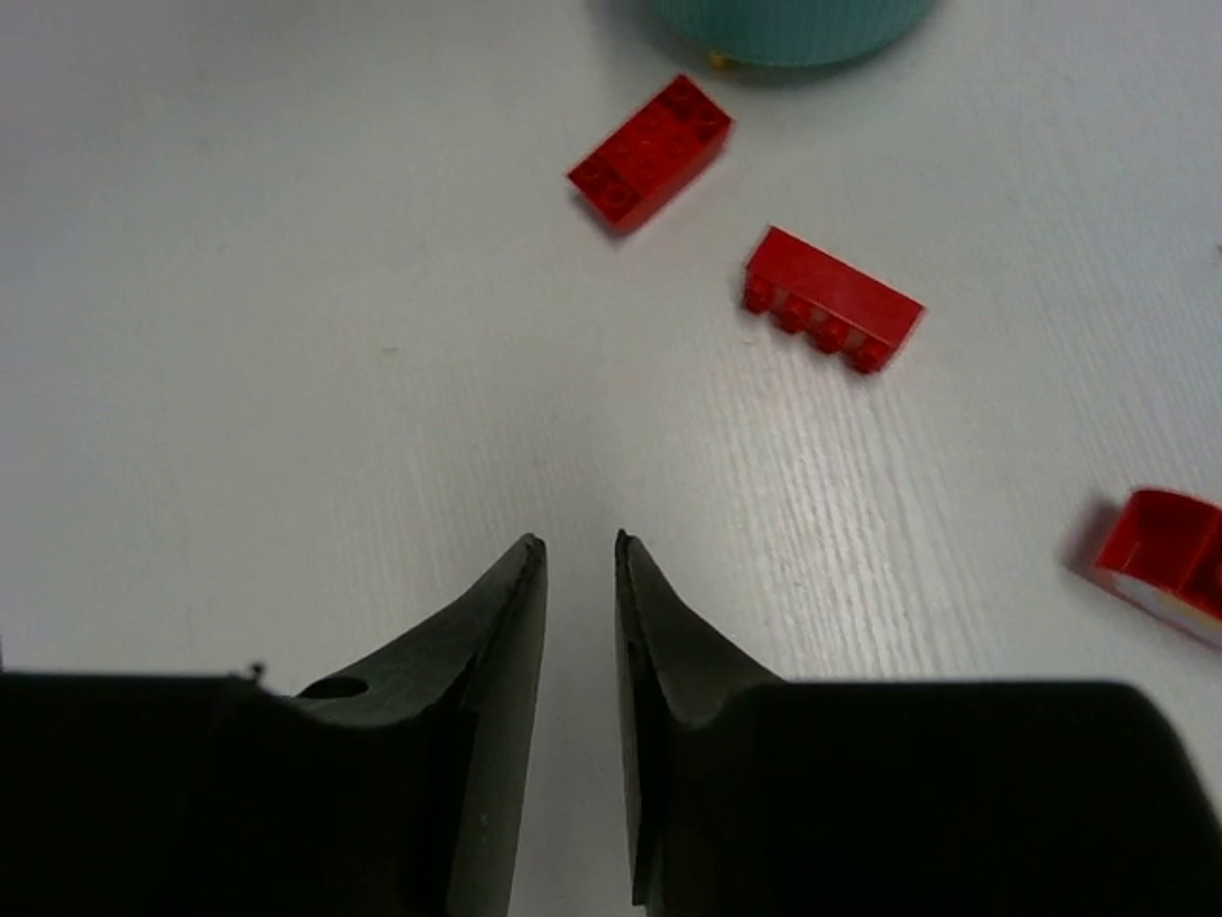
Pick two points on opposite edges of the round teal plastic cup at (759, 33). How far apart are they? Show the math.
Actual size ≈ 8.5 cm
Opposite edges: (680, 33), (904, 33)
Size in the image = 904 − 680 = 224 px
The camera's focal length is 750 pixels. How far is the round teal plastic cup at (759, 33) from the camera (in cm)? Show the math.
Depth = focal length × actual size / size in the image = 750 × 8.5 / 224 = 28.5 cm
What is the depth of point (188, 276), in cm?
34.1
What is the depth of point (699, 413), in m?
0.300
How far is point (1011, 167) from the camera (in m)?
0.295
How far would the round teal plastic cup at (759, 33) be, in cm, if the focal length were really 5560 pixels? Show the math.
Depth = focal length × actual size / size in the image = 5560 × 8.5 / 224 = 211.0 cm
